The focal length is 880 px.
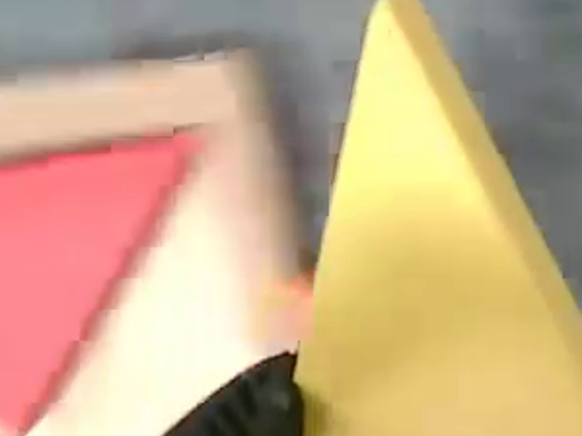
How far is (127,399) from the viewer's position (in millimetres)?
170

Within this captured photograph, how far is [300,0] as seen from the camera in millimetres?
148

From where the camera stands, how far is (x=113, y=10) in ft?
0.51

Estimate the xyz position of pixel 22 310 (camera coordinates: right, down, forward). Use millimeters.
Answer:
(-46, 16, 161)

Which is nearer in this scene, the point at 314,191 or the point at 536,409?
the point at 536,409

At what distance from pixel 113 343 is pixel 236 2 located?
65 millimetres

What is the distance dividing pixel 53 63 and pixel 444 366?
0.09 m

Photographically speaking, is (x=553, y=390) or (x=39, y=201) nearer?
(x=553, y=390)

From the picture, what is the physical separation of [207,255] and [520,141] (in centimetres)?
5.8

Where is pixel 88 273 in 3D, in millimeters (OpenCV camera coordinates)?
(-34, 10, 157)

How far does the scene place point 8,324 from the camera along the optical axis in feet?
0.53

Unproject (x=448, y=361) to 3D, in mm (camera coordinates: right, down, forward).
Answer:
(20, 18, 109)

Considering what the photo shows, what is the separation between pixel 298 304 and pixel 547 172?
0.05 metres

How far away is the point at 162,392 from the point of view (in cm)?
16.8

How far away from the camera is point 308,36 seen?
0.490 feet

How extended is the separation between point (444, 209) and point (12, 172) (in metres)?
0.08

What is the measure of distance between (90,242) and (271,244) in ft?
0.10

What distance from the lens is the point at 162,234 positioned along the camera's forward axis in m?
0.16

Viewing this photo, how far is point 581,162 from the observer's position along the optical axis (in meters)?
0.15

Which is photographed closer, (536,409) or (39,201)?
(536,409)

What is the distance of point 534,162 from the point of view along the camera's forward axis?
14.8 centimetres
